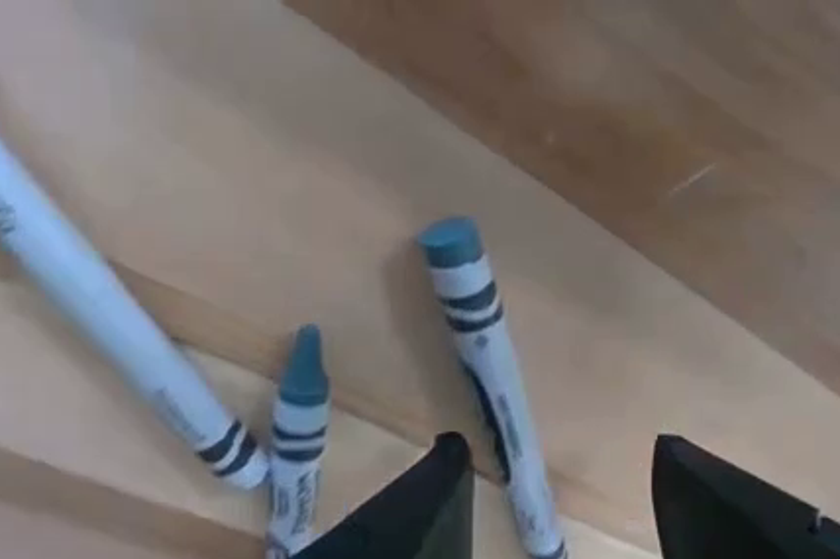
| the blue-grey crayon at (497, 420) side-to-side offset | 13 millimeters left. |
